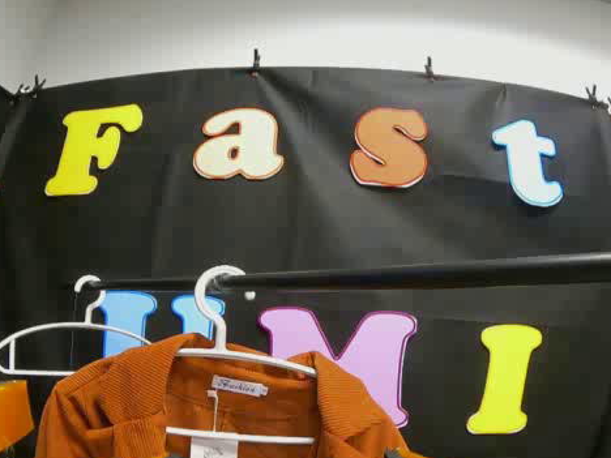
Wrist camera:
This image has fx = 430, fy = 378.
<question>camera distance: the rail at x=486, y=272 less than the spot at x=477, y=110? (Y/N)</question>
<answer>Y</answer>
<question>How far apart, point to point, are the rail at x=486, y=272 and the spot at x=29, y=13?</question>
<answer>2.217 m</answer>
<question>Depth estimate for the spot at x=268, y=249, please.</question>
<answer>0.940 m</answer>
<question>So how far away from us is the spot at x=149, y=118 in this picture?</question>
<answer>1.085 m</answer>
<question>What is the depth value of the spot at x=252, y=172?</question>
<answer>1.015 m</answer>
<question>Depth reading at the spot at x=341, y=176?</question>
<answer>1.009 m</answer>
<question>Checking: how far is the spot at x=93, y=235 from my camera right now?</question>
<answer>0.959 m</answer>
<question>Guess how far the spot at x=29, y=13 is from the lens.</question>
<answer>1.427 m</answer>
